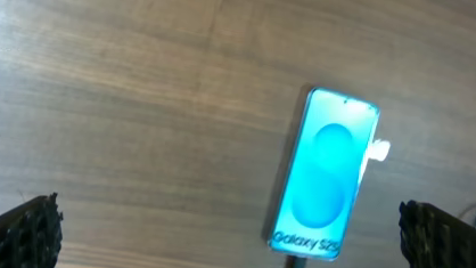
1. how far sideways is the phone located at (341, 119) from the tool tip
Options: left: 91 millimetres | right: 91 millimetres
right: 91 millimetres
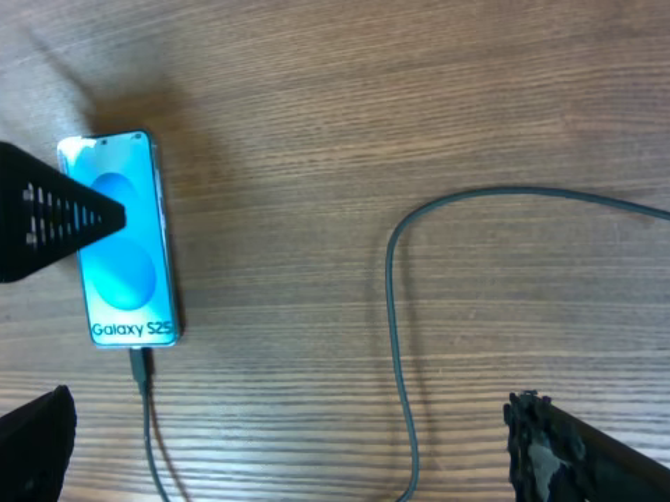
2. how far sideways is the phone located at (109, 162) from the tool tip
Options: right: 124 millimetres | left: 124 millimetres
left: 124 millimetres
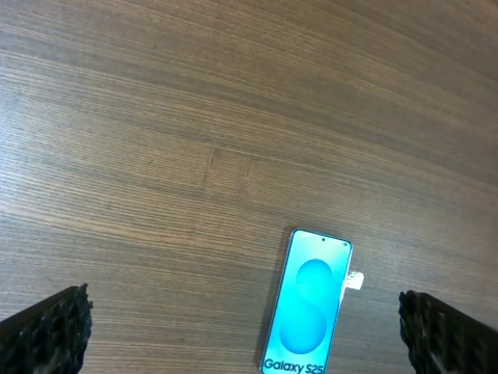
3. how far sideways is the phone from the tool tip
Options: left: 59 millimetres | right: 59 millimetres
right: 59 millimetres
